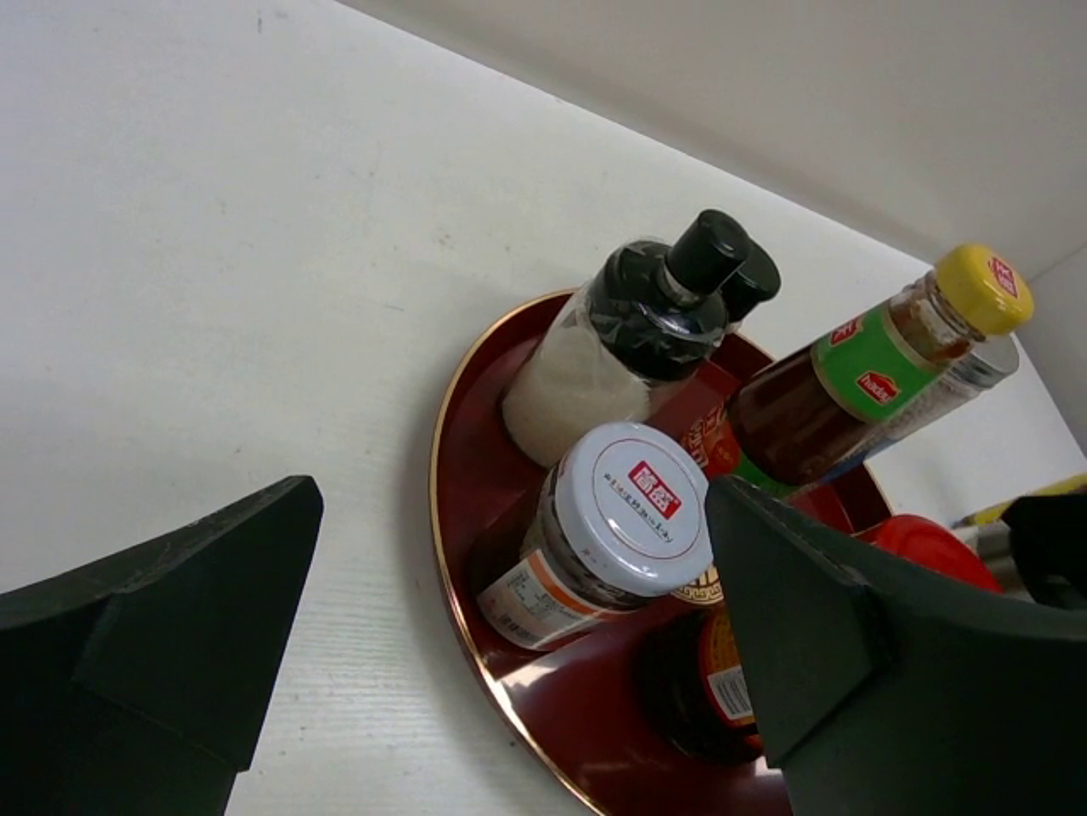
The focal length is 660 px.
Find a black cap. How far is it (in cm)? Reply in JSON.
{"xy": [710, 250], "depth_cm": 24.2}
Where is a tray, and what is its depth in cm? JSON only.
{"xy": [613, 760], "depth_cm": 27.3}
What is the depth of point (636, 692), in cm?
29.4
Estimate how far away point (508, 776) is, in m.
0.26
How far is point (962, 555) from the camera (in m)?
0.22
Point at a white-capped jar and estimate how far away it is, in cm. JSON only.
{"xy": [617, 536], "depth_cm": 21.3}
